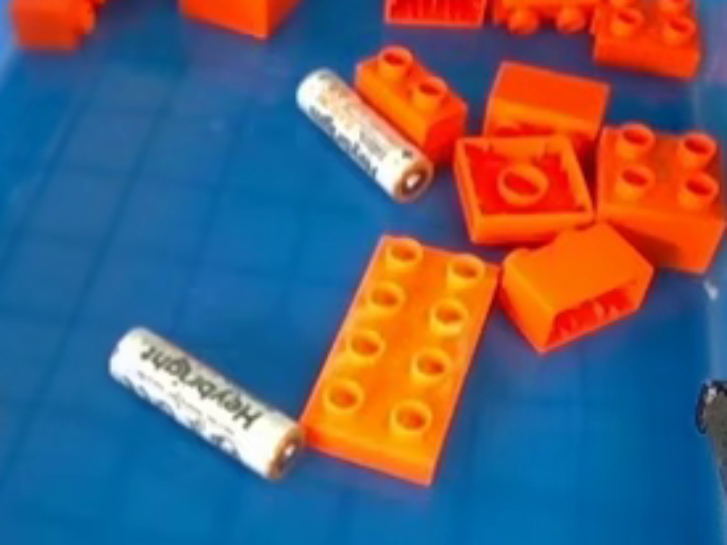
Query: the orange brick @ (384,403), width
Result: My estimate is 29 mm.
